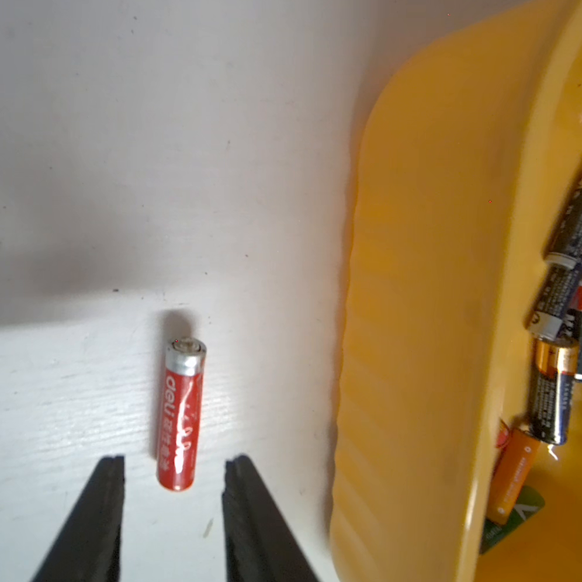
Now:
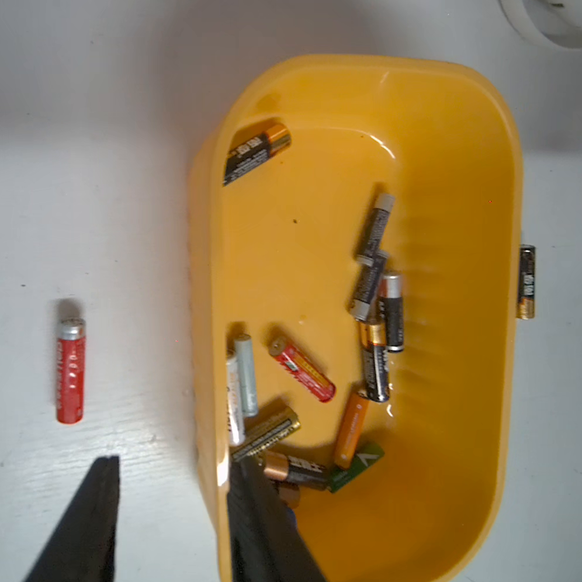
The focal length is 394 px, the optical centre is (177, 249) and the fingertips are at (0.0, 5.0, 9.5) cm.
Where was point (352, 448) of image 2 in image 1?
[512, 501]
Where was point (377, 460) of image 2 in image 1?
[536, 513]
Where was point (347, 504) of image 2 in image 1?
[499, 569]
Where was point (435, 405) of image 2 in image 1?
out of view
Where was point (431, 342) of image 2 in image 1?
out of view
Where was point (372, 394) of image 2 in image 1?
[544, 433]
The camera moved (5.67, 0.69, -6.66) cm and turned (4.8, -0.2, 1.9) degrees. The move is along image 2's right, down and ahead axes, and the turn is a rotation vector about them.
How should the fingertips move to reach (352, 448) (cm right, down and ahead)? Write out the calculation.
Match in image 1: (512, 501)
Lens distortion: small
With the camera's turn undone = (512, 501) rotated by (-4.8, 0.2, -1.9) degrees = (544, 539)
Shift in x = 544 - 352 = 192 px
Pixels from centre = 544 - 177 = 367 px
Depth = (focal length · move right - pixels from centre · move ahead) / shift = (394 · 5.67 - 367 · (-6.66)) / 192 = (2233.98 - (-2444.22)) / 192 = 4678.2 / 192 = 24.4 cm
Right of the camera ≈ 10.8 cm
Down from the camera ≈ 11.5 cm
Offset = (right, down, depth) - fingertips = (10.8, 11.5, 24.4) - (0.0, 5.0, 9.5) = (10.8, 6.5, 14.9) cm
If I closed now, would that point be between the fingertips? no
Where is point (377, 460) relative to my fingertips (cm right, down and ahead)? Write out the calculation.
Match in image 1: (536, 513)
Lens distortion: small
With the camera's turn undone = (536, 513) rotated by (-4.8, 0.2, -1.9) degrees = (571, 552)
Shift in x = 571 - 377 = 194 px
Pixels from centre = 571 - 177 = 394 px
Depth = (focal length · move right - pixels from centre · move ahead) / shift = (394 · 5.67 - 394 · (-6.66)) / 194 = (2233.98 - (-2624.04)) / 194 = 4858.02 / 194 = 25.0 cm
Right of the camera ≈ 12.7 cm
Down from the camera ≈ 12.6 cm
Offset = (right, down, depth) - fingertips = (12.7, 12.6, 25.0) - (0.0, 5.0, 9.5) = (12.7, 7.6, 15.5) cm
If I closed now, would that point be between the fingertips? no
